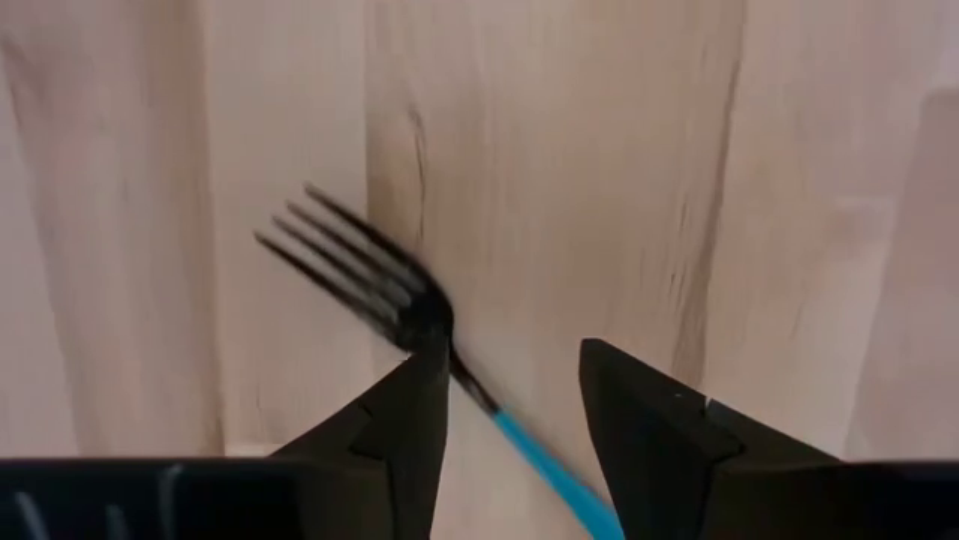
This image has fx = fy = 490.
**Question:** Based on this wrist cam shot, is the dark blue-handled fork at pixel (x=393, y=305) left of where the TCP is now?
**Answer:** Yes.

